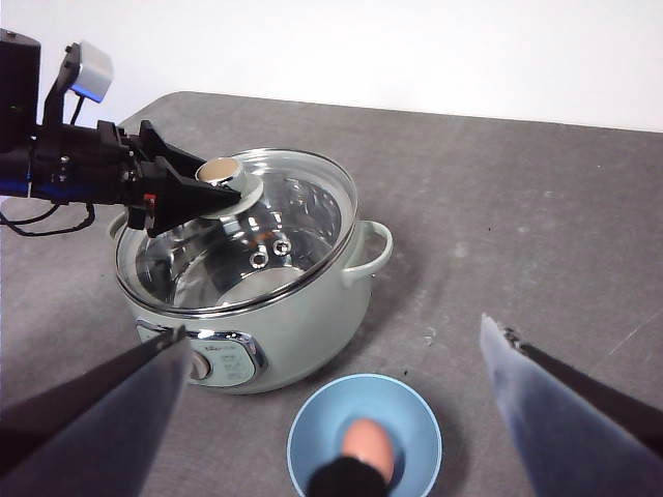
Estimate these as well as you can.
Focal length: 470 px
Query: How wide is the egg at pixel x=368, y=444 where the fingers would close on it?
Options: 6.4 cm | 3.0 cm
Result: 3.0 cm
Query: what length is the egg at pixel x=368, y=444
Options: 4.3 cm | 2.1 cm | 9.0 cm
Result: 4.3 cm
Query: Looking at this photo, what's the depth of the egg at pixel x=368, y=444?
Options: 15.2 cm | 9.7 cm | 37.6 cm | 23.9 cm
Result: 37.6 cm
